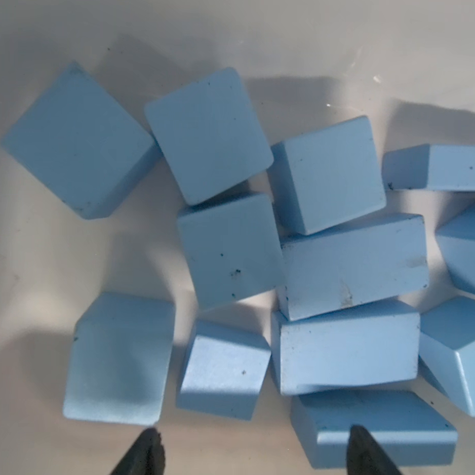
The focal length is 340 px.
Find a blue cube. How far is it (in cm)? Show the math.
Location: (81, 144)
Edge pixels: (46, 185), (121, 106)
Apparent span = √((121 − 46)² + (185 − 106)²) = 109 px
True span ≈ 3.0 cm
Depth = focal length × true span ÷ apparent span = 340 × 3.0 ÷ 109 = 9.4 cm
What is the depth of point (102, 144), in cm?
9.9
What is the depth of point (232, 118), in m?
0.10
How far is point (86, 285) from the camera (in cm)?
13.1
